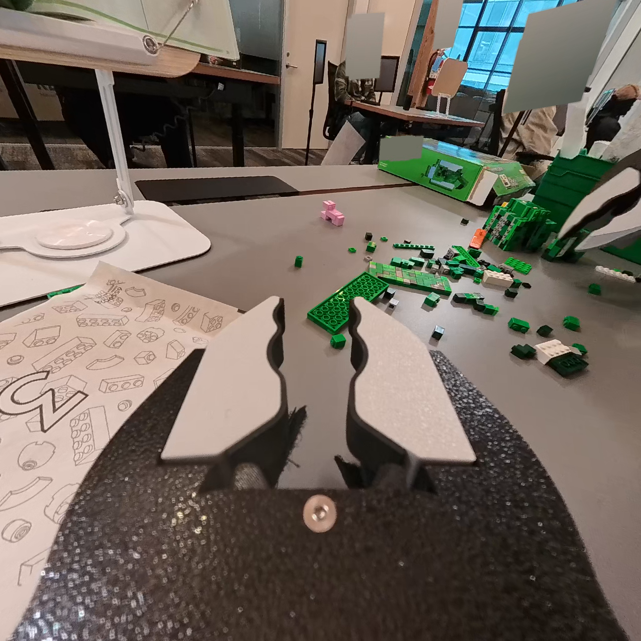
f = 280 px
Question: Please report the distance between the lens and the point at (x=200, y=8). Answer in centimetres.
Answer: 27.2

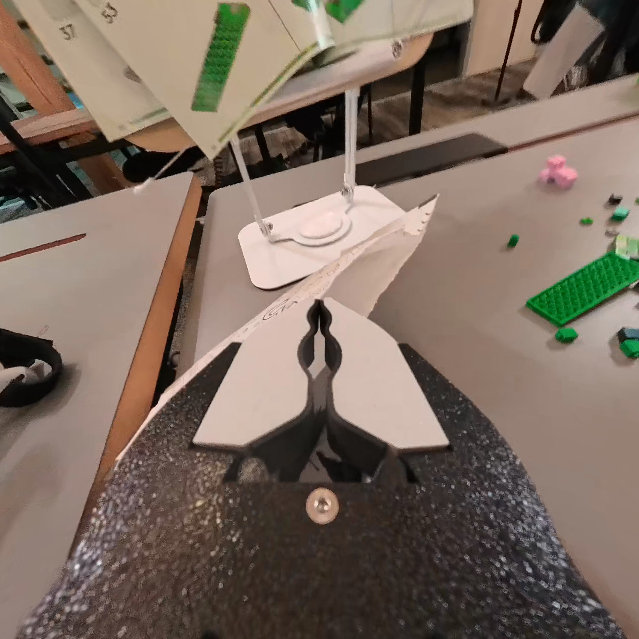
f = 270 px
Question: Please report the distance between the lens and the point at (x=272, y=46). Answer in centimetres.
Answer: 18.0

